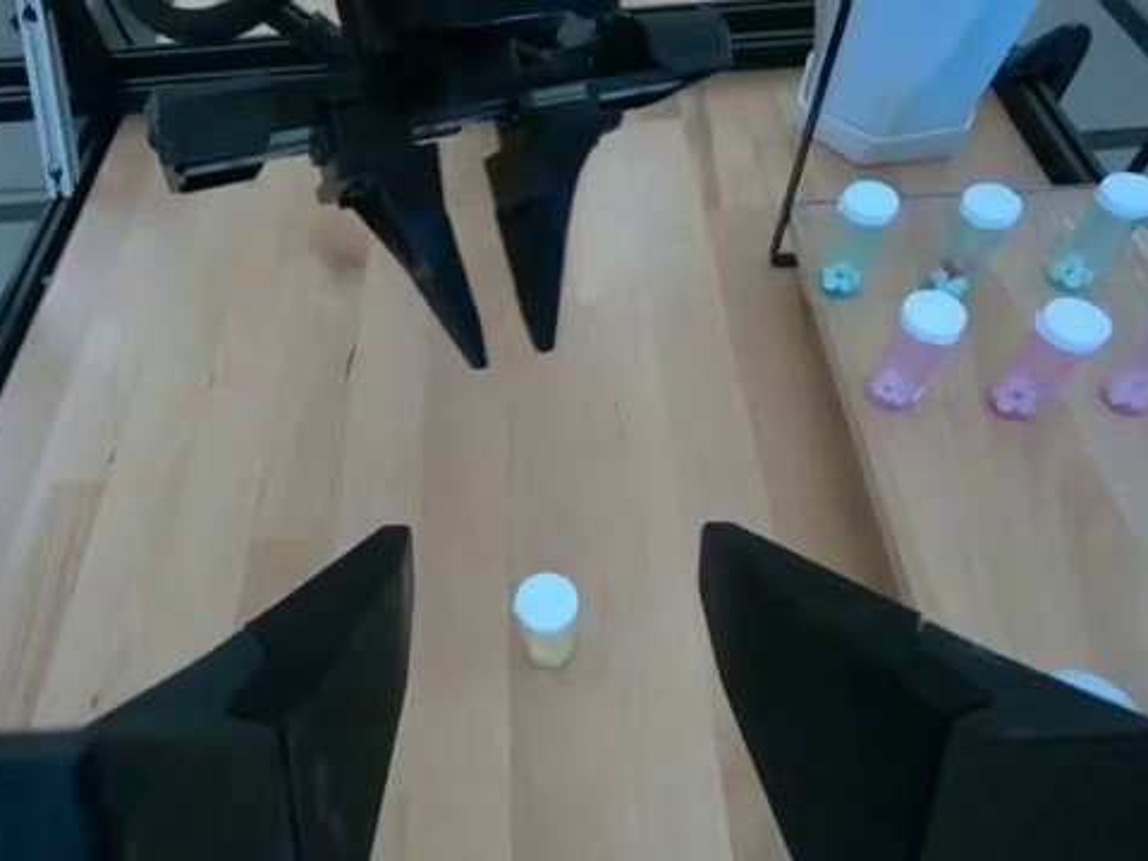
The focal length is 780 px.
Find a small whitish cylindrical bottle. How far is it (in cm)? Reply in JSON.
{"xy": [1130, 194], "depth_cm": 37.6}
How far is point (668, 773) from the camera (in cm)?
34.2
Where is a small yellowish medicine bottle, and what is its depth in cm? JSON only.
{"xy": [544, 606], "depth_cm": 32.6}
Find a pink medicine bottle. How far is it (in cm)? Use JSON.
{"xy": [933, 314], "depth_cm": 34.2}
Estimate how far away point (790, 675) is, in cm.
8.5
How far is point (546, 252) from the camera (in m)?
0.256
